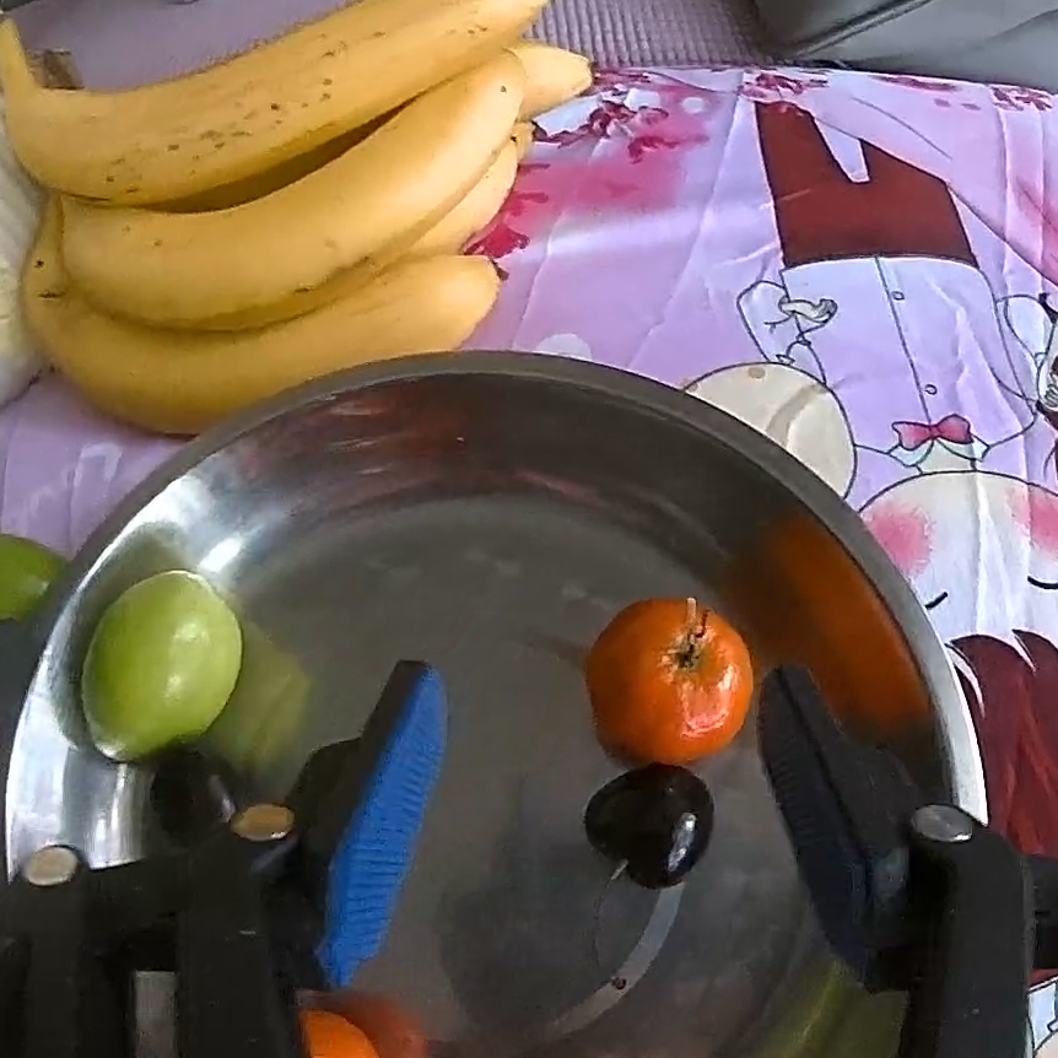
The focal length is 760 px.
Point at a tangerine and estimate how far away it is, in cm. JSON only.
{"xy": [667, 681], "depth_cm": 15.6}
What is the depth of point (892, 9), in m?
0.321
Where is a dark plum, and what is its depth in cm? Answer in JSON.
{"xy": [648, 824], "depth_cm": 14.9}
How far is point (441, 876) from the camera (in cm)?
16.1
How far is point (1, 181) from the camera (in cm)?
18.8
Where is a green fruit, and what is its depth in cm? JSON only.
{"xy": [160, 663], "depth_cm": 15.7}
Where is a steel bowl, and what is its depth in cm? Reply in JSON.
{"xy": [455, 414], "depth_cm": 20.1}
